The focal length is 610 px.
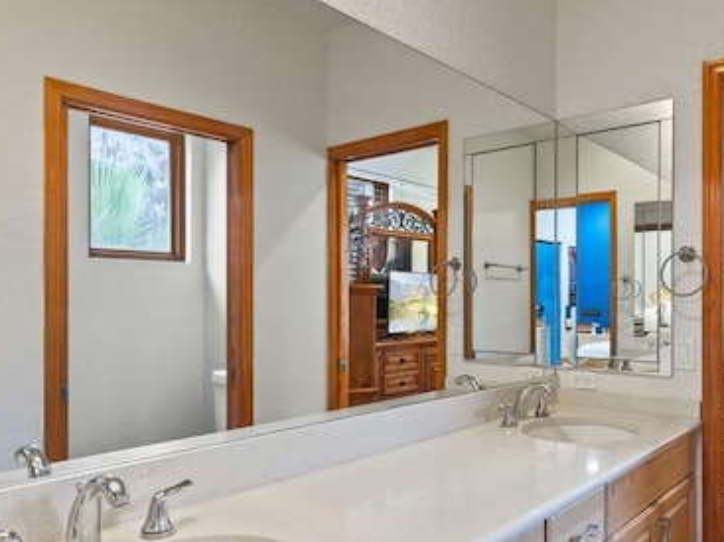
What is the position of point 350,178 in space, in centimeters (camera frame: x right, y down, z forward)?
(-2, -25, 169)

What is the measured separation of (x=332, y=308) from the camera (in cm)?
165

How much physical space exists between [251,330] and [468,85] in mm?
1173

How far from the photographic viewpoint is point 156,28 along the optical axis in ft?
4.34

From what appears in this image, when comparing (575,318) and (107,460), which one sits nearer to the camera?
(107,460)

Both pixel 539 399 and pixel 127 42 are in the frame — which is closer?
pixel 127 42

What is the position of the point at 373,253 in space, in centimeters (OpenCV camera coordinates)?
(4, -5, 175)

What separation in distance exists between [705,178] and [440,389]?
3.86ft

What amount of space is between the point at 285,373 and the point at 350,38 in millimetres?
902

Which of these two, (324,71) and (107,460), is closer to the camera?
(107,460)

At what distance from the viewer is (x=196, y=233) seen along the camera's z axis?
1322 millimetres

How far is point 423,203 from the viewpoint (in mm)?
1914

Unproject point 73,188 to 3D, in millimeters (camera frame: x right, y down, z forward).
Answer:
(-497, -142, 1166)

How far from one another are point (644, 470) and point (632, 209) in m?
1.12

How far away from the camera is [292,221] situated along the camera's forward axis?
5.17ft

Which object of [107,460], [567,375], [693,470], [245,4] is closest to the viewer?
[107,460]

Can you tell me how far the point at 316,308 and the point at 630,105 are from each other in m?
1.48

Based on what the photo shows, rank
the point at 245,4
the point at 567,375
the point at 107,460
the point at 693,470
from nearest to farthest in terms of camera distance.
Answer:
the point at 107,460
the point at 245,4
the point at 693,470
the point at 567,375

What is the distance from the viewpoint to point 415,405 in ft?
5.87

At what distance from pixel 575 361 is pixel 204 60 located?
1752 mm

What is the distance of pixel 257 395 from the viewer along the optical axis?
145cm

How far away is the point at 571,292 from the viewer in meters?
2.46

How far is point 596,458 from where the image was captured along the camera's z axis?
152 cm
